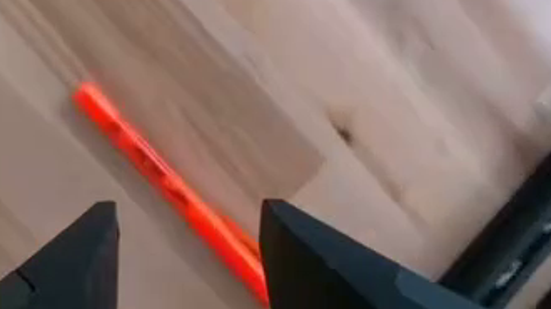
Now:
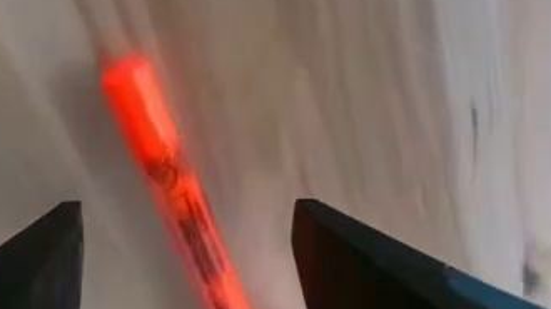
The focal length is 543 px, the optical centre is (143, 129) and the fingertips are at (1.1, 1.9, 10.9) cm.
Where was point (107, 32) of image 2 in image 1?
[70, 80]
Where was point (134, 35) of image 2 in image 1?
[81, 77]
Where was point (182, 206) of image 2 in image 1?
[130, 143]
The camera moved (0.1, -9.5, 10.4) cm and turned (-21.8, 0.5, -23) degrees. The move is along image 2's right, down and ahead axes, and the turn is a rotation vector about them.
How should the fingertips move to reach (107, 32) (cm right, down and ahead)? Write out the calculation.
In image 1: (70, 80)
Lens distortion: small
With the camera's turn undone = (70, 80) rotated by (21.8, -0.5, 23) degrees = (129, -172)
Disparity in y = -172 - 32 = -204 px
Pixels from centre = -172 - 129 = -301 px
Depth = (focal length * move down - pixels from centre * move ahead) / disparity = (543 * (-9.5) - (-301) * 10.4) / (-204) = (-5158.5 - (-3130.4)) / (-204) = -2028.1 / (-204) = 9.9 cm
Right of the camera = (x - centre x) * depth / focal length = (107 - 143) * 9.9 / 543 = -0.7 cm
Down from the camera = (y - centre y) * depth / focal length = (32 - 129) * 9.9 / 543 = -1.8 cm
From the fingertips = (right, down, depth) - fingertips = (-0.7, -1.8, 9.9) - (1.1, 1.9, 10.9) = (-1.8, -3.7, -1.0) cm
If I closed now, would that point be between the fingertips? no
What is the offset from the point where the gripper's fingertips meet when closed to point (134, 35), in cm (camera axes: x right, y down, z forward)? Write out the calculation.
In image 1: (81, 77)
Lens distortion: small
With the camera's turn undone = (81, 77) rotated by (21.8, -0.5, 23) degrees = (142, -170)
Disparity in y = -170 - 35 = -205 px
Pixels from centre = -170 - 129 = -299 px
Depth = (focal length * move down - pixels from centre * move ahead) / disparity = (543 * (-9.5) - (-299) * 10.4) / (-205) = (-5158.5 - (-3109.6)) / (-205) = -2048.9 / (-205) = 10.0 cm
Right of the camera = (x - centre x) * depth / focal length = (134 - 143) * 10.0 / 543 = -0.2 cm
Down from the camera = (y - centre y) * depth / focal length = (35 - 129) * 10.0 / 543 = -1.7 cm
From the fingertips = (right, down, depth) - fingertips = (-0.2, -1.7, 10.0) - (1.1, 1.9, 10.9) = (-1.3, -3.6, -0.9) cm
If I closed now, would that point be between the fingertips? no
